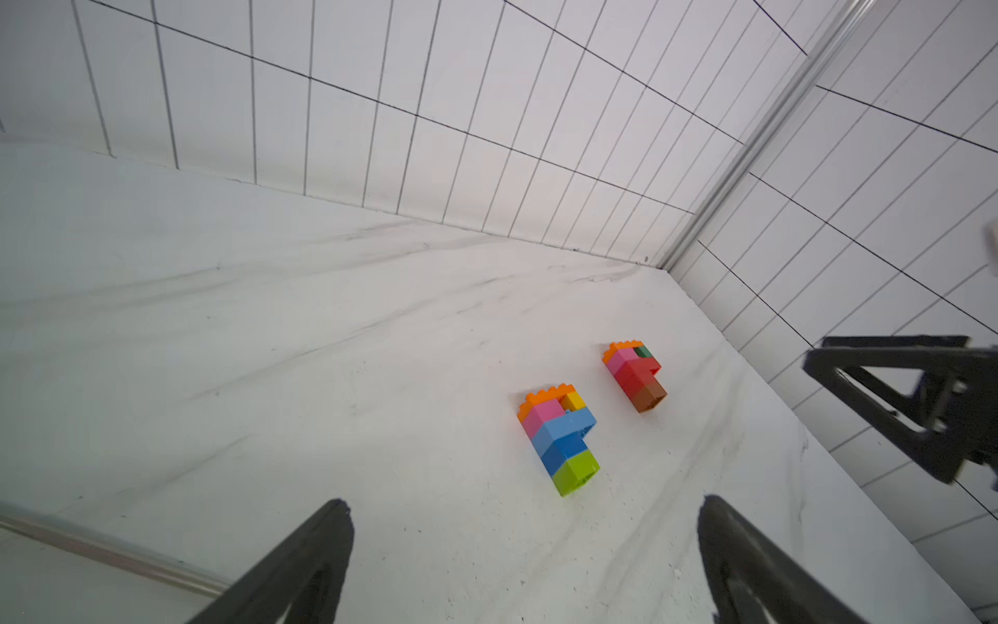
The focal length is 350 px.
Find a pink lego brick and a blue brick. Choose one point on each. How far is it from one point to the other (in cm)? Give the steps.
Pink lego brick: at (549, 410), depth ≈ 34.8 cm
Blue brick: at (577, 421), depth ≈ 35.1 cm
Offset in the image plane ≈ 3.0 cm
Depth offset = 35.1 − 34.8 = 0.3 cm
Straight-line distance = √(offset in the image plane² + depth offset²) = √(3.0² + 0.3²) = 3.0 cm
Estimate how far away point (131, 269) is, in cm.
29.7
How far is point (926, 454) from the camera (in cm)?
18.0
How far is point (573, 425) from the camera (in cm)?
34.4
